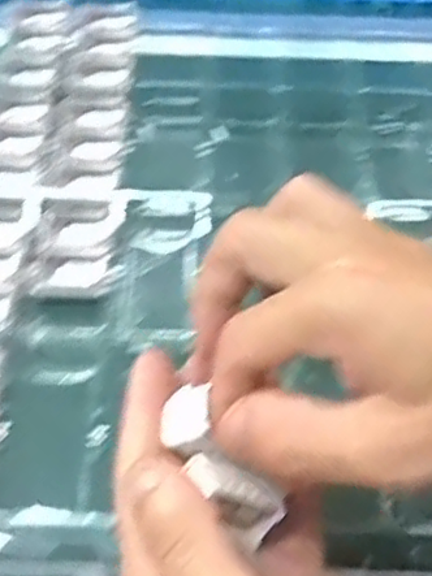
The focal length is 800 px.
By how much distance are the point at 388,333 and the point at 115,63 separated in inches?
11.66

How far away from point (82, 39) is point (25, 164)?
0.097 meters

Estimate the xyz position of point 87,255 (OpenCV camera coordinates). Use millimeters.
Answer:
(-63, -16, 394)

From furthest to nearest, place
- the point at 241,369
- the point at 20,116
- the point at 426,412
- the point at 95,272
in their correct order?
the point at 20,116 → the point at 95,272 → the point at 241,369 → the point at 426,412

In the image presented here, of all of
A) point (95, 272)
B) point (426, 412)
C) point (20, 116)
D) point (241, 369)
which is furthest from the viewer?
point (20, 116)

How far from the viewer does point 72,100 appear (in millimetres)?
444

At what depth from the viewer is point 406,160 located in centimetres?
46.5

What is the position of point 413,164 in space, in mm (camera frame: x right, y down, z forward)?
(116, -73, 466)

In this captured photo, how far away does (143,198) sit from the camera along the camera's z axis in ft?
1.338

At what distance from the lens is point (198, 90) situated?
1.490ft

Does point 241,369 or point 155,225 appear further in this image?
point 155,225

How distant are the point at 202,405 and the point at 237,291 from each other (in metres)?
0.040

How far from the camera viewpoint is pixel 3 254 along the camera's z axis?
39.4 centimetres

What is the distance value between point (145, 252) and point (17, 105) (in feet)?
0.416

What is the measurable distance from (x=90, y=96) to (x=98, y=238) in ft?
0.321

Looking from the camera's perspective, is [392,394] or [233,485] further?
[233,485]

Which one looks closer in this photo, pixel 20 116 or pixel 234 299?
pixel 234 299

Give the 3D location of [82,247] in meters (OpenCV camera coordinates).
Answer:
(-0.066, -0.020, 0.396)

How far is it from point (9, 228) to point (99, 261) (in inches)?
1.99

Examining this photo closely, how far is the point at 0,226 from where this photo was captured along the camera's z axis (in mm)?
402

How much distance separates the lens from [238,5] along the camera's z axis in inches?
19.70

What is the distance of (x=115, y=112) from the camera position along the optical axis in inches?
17.41

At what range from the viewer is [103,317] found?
38.1 centimetres
